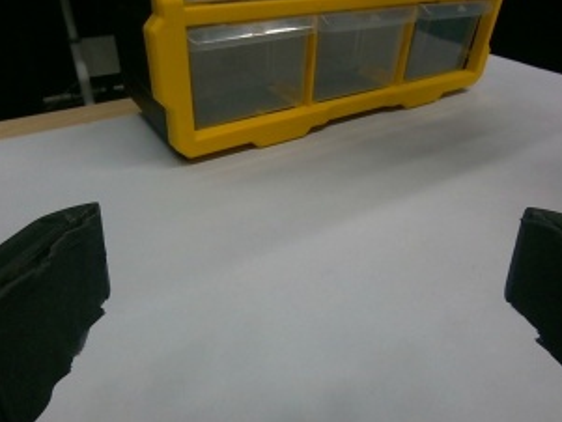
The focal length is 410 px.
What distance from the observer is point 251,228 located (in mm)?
278

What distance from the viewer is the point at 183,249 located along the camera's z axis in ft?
0.850

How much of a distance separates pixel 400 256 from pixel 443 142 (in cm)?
18.1

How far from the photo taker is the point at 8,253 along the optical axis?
68 mm

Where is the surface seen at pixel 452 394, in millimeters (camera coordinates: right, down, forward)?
(79, 85, 189)

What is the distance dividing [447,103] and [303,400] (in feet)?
1.326

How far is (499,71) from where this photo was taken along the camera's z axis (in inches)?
22.61

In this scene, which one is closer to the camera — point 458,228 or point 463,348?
point 463,348

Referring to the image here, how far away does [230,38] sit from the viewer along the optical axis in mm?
297

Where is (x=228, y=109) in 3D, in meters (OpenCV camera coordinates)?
(-0.045, -0.087, 0.344)

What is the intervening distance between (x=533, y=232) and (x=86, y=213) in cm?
9.1

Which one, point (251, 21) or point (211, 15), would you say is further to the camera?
point (251, 21)

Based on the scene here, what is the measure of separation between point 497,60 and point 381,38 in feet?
1.064

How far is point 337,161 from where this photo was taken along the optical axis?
1.172 feet

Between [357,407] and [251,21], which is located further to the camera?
[251,21]

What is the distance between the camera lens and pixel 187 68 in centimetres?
29.2

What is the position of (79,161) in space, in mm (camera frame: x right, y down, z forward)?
(-172, -42, 339)

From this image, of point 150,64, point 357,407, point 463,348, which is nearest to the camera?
point 357,407

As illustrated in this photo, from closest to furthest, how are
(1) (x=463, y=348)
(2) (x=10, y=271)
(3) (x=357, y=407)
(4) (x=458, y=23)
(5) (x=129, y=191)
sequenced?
(2) (x=10, y=271) → (3) (x=357, y=407) → (1) (x=463, y=348) → (5) (x=129, y=191) → (4) (x=458, y=23)

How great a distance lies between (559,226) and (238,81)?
0.963ft

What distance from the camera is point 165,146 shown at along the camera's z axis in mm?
365

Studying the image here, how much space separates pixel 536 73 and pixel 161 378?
0.628 meters

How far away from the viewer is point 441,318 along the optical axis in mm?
224
